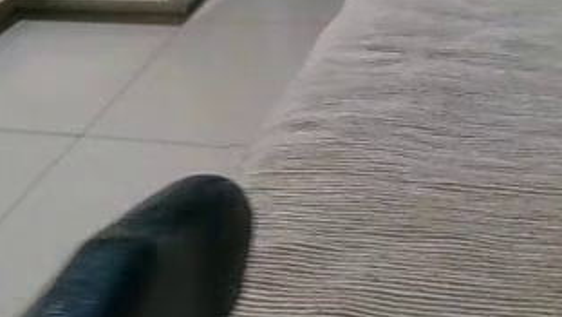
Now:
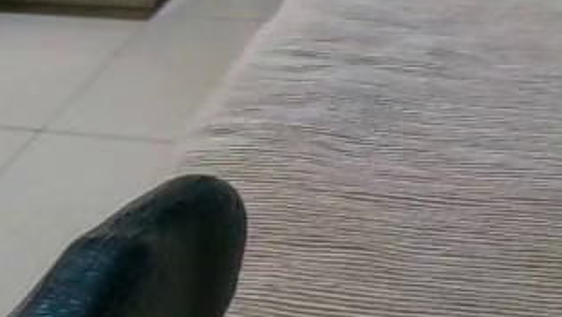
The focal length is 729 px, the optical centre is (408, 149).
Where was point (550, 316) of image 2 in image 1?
out of view
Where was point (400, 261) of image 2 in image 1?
[498, 251]
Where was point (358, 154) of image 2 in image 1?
[444, 146]
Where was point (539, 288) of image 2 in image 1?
out of view
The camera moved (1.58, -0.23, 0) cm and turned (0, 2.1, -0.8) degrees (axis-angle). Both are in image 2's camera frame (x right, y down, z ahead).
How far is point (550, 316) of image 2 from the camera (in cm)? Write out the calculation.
Match in image 1: out of view, so can't triangulate
Depth by eye ≈ 14.9 cm
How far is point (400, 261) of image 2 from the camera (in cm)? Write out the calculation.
Match in image 1: (498, 251)
Lens distortion: small
Without the rotation = (498, 251) rotated by (0, -2.1, 0.8) degrees = (470, 252)
Shift in x = 470 - 400 = 70 px
Pixels from centre = 470 - 408 = 62 px
Depth = (focal length · move right - pixels from centre · move ahead) / shift = (729 · 1.58 - 62 · 0) / 70 = (1151.82 - 0) / 70 = 1151.82 / 70 = 16.5 cm
